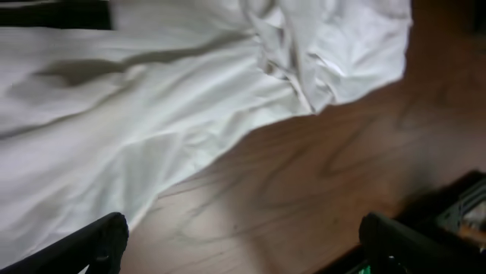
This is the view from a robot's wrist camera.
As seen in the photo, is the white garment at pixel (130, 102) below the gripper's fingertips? no
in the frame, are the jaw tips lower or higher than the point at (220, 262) higher
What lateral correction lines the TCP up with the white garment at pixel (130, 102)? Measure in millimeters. left by 78 mm
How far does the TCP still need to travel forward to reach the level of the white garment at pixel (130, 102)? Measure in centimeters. 9.3 cm
